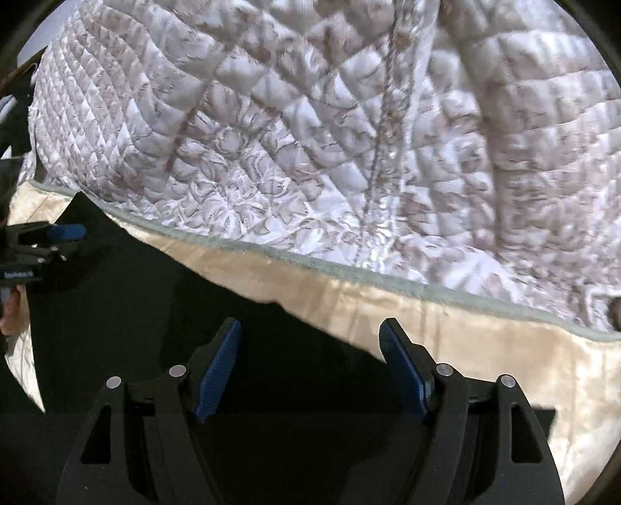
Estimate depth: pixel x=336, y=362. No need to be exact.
12 centimeters
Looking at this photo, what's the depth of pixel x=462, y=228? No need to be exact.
19 centimeters
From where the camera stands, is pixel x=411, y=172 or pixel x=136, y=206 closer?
pixel x=411, y=172
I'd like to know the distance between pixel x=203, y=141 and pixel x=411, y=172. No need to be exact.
18 centimeters
